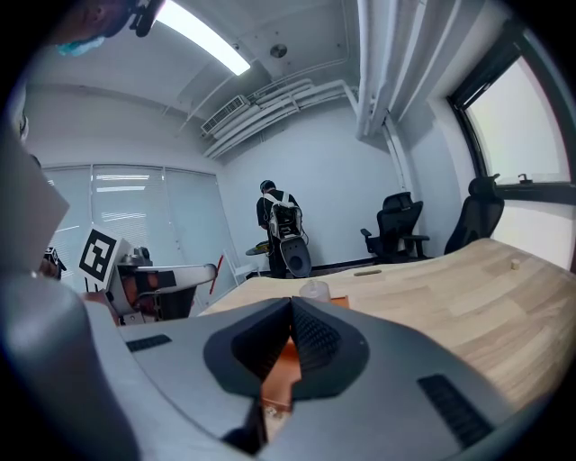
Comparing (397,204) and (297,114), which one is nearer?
(397,204)

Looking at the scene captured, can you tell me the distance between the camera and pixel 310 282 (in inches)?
11.51

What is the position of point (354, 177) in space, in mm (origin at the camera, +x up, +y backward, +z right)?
(774, -1844, 947)

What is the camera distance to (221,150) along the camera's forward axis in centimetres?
223.5

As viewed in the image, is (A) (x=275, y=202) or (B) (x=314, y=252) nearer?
(A) (x=275, y=202)

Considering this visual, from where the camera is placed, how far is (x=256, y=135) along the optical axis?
7.635ft

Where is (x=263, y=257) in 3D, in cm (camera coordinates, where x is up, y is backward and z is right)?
(-50.6, -246.1, -50.4)

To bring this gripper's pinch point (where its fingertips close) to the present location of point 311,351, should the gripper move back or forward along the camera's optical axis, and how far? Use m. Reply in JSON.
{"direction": "back", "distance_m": 0.035}

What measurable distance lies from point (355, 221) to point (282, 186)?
132.0 centimetres

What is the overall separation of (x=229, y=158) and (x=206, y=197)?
3.386 ft

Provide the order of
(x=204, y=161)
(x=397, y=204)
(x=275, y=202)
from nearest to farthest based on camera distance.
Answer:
1. (x=397, y=204)
2. (x=275, y=202)
3. (x=204, y=161)

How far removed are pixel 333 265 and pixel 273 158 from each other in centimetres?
210.9

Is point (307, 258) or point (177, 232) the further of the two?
point (177, 232)

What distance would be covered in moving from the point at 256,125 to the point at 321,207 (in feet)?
5.75

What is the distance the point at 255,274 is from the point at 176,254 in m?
1.51

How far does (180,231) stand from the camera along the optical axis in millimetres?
1711

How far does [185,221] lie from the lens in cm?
181.8

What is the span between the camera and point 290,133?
208.9cm

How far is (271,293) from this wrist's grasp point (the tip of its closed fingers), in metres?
0.55

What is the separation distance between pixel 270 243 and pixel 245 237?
1188 mm

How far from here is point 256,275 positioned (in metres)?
2.64

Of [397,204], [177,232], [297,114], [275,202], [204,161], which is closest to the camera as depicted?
[397,204]

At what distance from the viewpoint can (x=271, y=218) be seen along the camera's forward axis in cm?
143.3

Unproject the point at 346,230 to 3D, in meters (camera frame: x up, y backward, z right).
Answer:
(-0.018, -1.998, 0.853)

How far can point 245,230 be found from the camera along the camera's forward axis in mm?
2534

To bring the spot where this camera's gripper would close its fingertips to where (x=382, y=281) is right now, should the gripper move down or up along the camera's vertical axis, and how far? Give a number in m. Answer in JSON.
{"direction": "down", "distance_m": 0.139}

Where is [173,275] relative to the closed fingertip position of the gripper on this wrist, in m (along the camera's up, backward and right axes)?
(-0.002, -0.024, -0.136)
